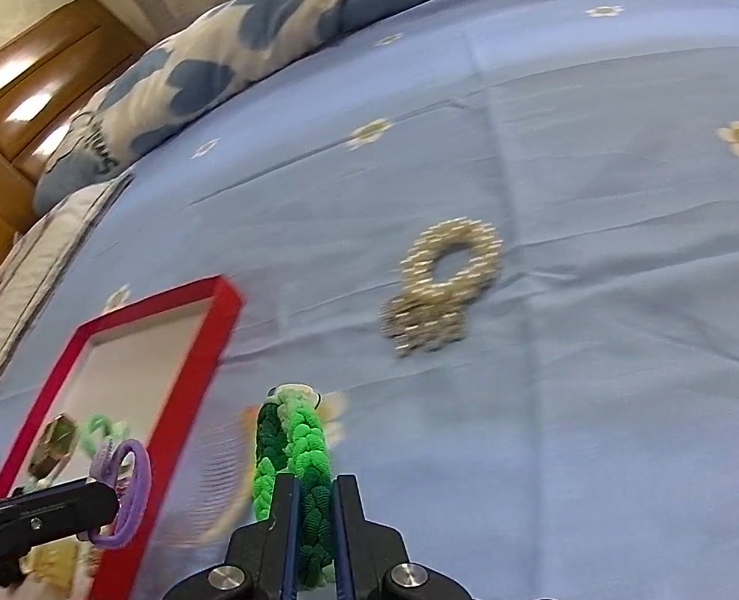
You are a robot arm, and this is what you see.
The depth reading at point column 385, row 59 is 22.2 inches.
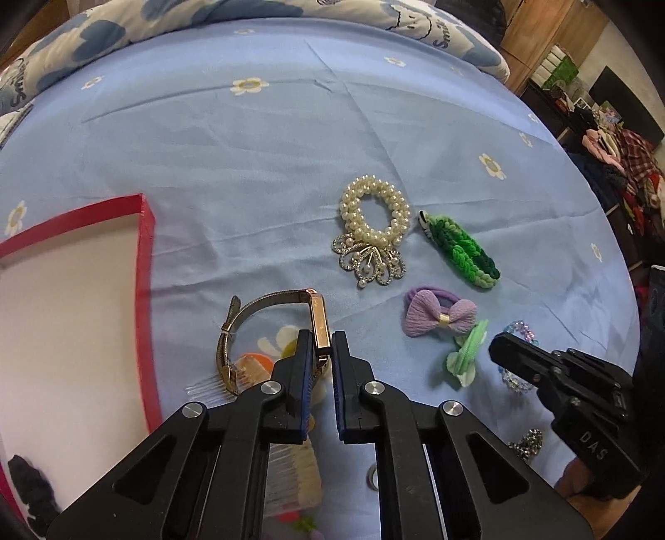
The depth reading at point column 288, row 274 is 6.2 inches.
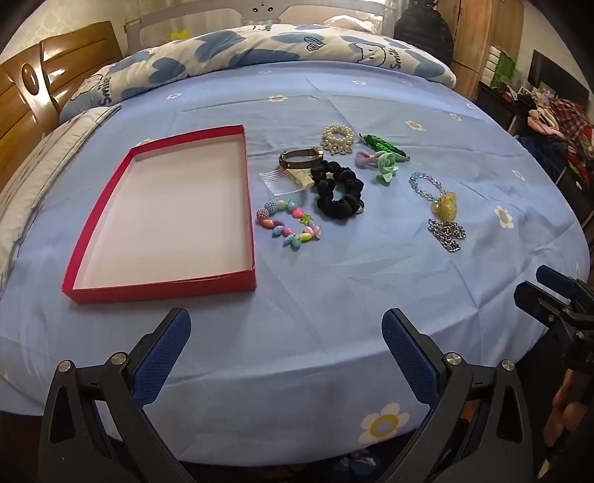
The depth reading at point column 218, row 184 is 11.1 inches.
